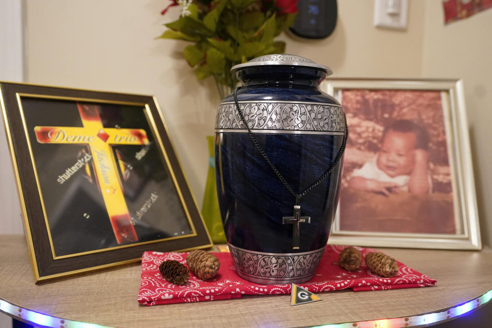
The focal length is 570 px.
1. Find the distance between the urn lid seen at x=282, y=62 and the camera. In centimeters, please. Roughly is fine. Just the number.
63
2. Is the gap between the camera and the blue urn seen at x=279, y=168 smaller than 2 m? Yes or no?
Yes
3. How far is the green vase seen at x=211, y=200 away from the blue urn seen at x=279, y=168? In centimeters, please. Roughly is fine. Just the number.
26
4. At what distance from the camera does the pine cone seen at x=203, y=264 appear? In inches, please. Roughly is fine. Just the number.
26
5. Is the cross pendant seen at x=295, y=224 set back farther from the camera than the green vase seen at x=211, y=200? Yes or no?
No
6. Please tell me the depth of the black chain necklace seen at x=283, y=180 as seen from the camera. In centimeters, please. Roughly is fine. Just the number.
63
